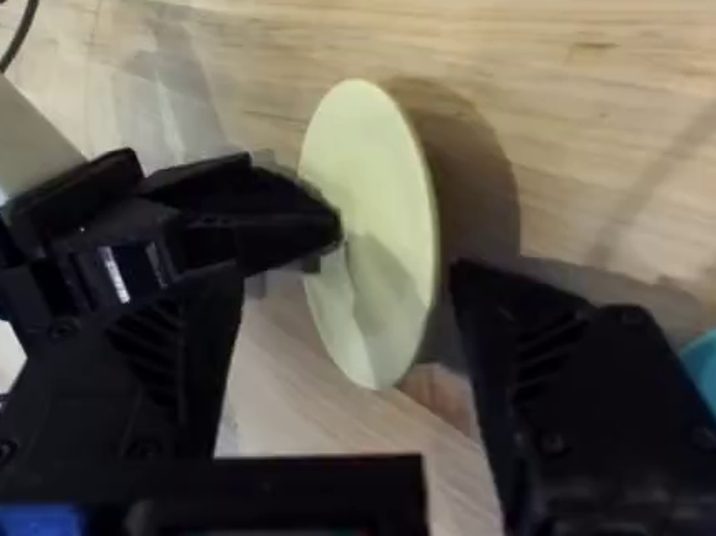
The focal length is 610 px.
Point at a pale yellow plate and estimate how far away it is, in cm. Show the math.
Position in the image: (372, 286)
Endpoints: (361, 79), (379, 387)
Apparent span = sqrt((379 - 361)^2 + (387 - 79)^2) = 309 px
Physical span: about 11.0 cm
Distance from the camera = focal length * physical span / apparent span = 610 * 11.0 / 309 = 21.7 cm
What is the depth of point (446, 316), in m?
0.231
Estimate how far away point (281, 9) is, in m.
0.278
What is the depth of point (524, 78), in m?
0.198
